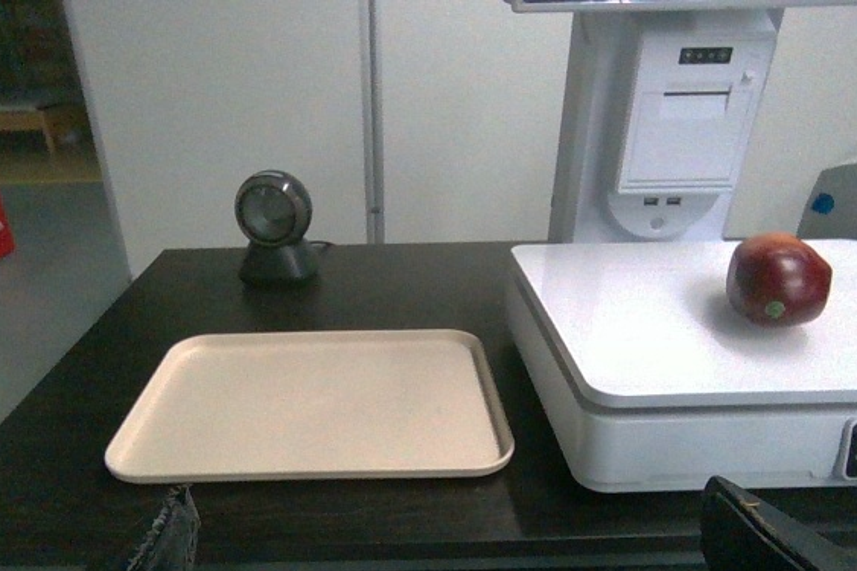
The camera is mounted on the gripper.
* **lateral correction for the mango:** 24.9 centimeters to the right
